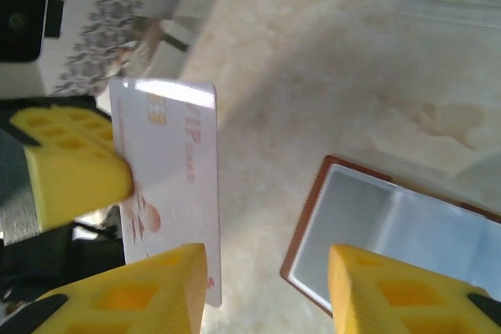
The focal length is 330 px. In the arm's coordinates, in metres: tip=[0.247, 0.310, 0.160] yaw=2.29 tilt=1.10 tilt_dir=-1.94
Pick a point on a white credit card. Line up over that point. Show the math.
White credit card: pixel (164, 117)
Going straight down, the gripper lands at: (437, 278)
Offset right in the image ≈ -0.032 m
Offset up in the image ≈ 0.050 m
Image right, in the arm's axes = (cos(yaw), sin(yaw)) = (cos(2.29), sin(2.29)) = (-0.659, 0.752)
Image up, in the arm's axes = (-sin(yaw), cos(yaw)) = (-0.752, -0.659)
Move = offset right × image right + offset up × image up = -0.032 × (-0.659, 0.752) + 0.050 × (-0.752, -0.659) = (-0.017, -0.057) m
New position = tip + move = (0.247, 0.310) + (-0.017, -0.057) = (0.230, 0.253) m
Length of the move = √((-0.017)² + (-0.057)²) = 0.059 m
Lined up to begin with (within 0.02 m)? 0.059 ≥ 0.02, so no
